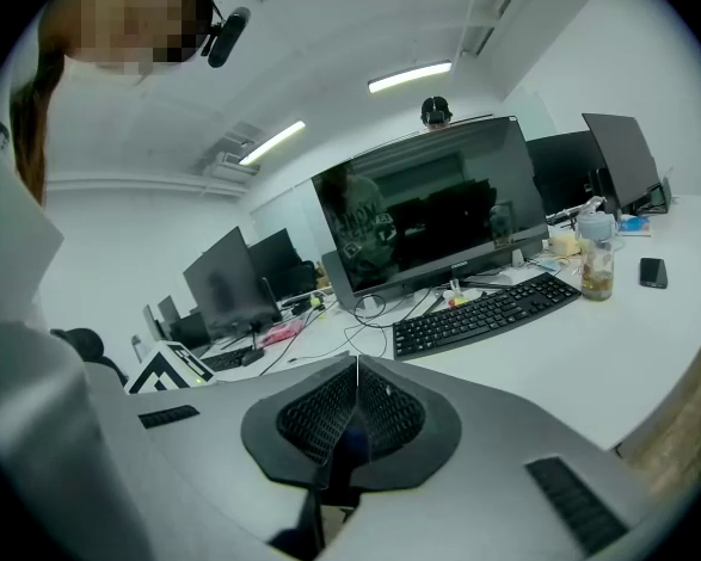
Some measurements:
- What's the z-distance of pixel (x=319, y=257) from the camera, in centimetres?
- 323 centimetres
- What's the depth of pixel (x=441, y=345) in this frame, in centimetres?
- 32 centimetres
- Find the distance between pixel (x=271, y=164) and the camera. I need it in centimetres.
- 293 centimetres
